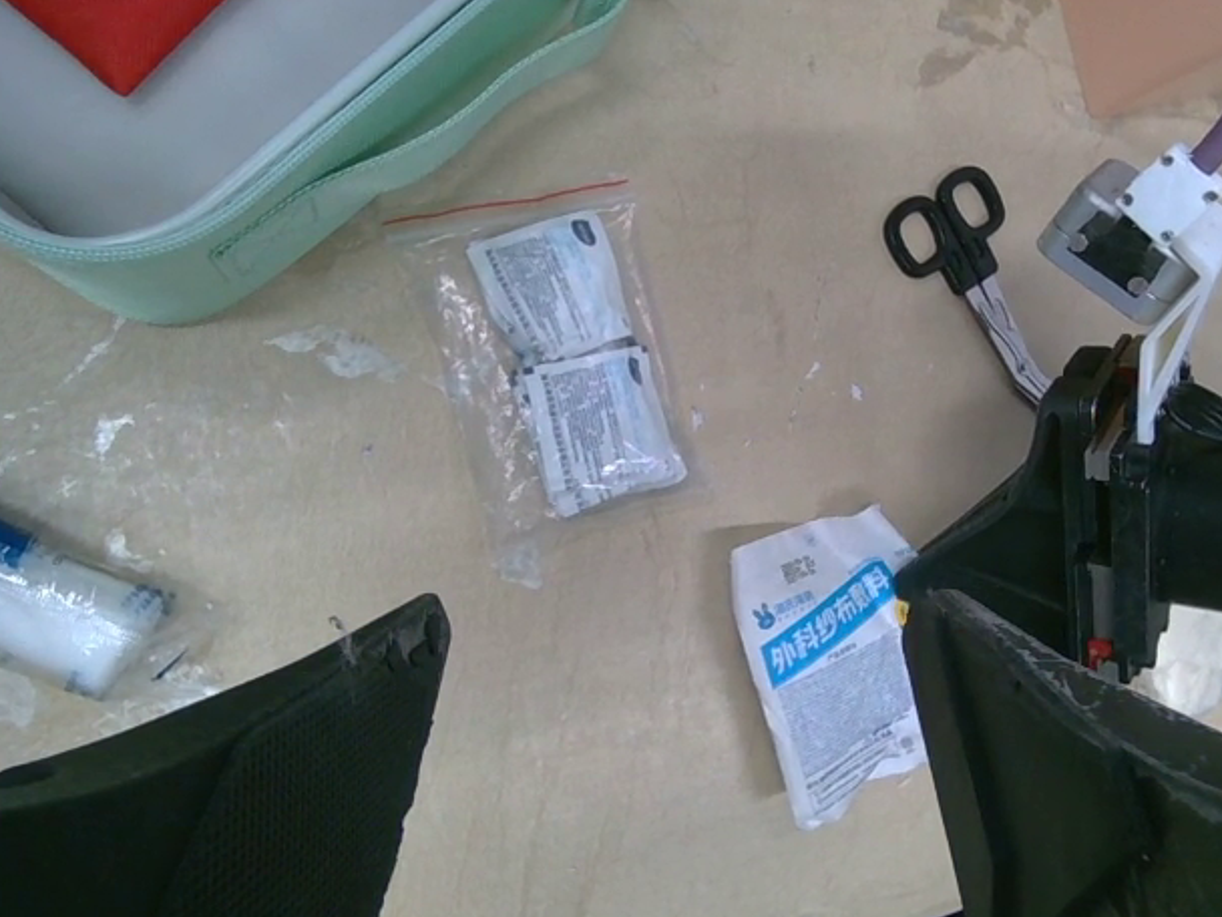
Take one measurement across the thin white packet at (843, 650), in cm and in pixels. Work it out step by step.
Real span ≈ 10.5 cm
Edges: (807, 526), (881, 776)
Apparent span = √((881 - 807)² + (776 - 526)²) = 261 px
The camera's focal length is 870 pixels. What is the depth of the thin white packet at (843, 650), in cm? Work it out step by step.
Depth = focal length × real span / apparent span = 870 × 10.5 / 261 = 35.0 cm
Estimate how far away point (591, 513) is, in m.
0.320
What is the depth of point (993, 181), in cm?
38.9
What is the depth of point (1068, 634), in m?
0.288
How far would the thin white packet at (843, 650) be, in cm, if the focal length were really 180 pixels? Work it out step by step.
Depth = focal length × real span / apparent span = 180 × 10.5 / 261 = 7.2 cm
